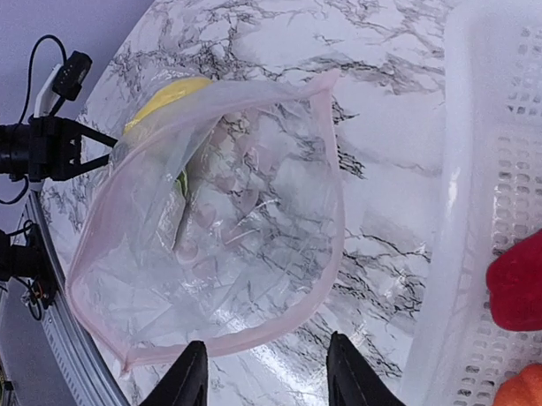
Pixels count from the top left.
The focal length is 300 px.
**Question:** From this vantage point, how far off is the point at (209, 313)?
a: 10.9 in
b: 4.8 in
c: 7.3 in
**Answer:** a

**Question:** Distance from camera to the point at (133, 390): does it exceed 20 in?
a: No
b: Yes
**Answer:** a

**Question:** Give the 3D distance separating the point at (212, 11) and the point at (25, 348).
a: 205.8 in
b: 58.3 in
c: 109.5 in
d: 31.1 in
**Answer:** d

**Question:** what's the real distance the point at (133, 390) to the point at (221, 305)
a: 15.0 in
b: 7.4 in
**Answer:** b

**Question:** the depth at the point at (212, 11)?
a: 15.1 in
b: 35.3 in
c: 9.9 in
d: 23.1 in
**Answer:** a

**Question:** The point at (25, 348) closer than the point at (464, 199)?
a: Yes
b: No
**Answer:** b

**Question:** Under 4.9 in from the camera, the point at (221, 305)?
a: No
b: Yes
**Answer:** a

